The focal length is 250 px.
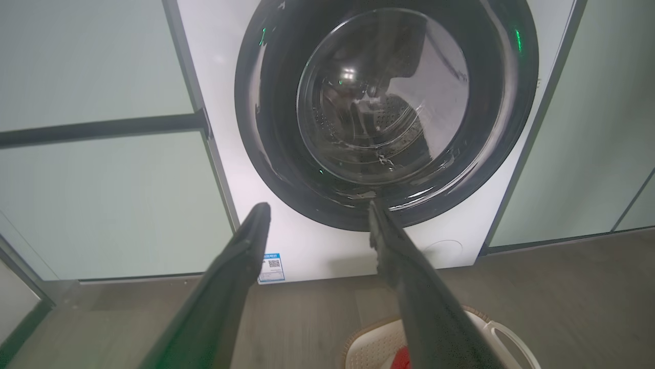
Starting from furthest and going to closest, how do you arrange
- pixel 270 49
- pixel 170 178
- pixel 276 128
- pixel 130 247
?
pixel 130 247
pixel 170 178
pixel 276 128
pixel 270 49

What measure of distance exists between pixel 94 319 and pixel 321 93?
0.832 metres

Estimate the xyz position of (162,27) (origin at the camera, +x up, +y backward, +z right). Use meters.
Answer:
(0.214, -0.349, -0.233)

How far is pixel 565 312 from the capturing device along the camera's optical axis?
0.587 metres

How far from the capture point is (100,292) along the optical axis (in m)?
0.706

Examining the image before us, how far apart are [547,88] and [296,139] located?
0.467 meters

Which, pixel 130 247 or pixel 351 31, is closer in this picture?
pixel 351 31

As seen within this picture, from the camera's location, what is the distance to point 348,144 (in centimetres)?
47.9

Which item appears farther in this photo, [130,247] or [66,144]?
[130,247]

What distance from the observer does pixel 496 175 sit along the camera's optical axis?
523mm

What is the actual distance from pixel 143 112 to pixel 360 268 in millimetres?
579

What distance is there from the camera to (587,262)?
70.4 cm

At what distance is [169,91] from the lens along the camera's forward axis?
1.289 feet

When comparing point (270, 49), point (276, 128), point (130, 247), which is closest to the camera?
point (270, 49)

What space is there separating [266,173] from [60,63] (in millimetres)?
354

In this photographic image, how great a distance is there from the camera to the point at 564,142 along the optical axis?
51.6cm

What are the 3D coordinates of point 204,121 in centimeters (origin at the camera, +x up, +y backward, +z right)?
(9.4, -42.3, -20.4)

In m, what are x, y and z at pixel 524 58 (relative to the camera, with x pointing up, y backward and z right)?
(0.180, -0.369, 0.303)

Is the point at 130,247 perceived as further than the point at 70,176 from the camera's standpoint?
Yes

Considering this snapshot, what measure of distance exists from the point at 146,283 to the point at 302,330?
0.498m

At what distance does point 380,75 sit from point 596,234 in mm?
868

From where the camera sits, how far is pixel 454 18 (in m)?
0.349

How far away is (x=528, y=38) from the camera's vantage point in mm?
355
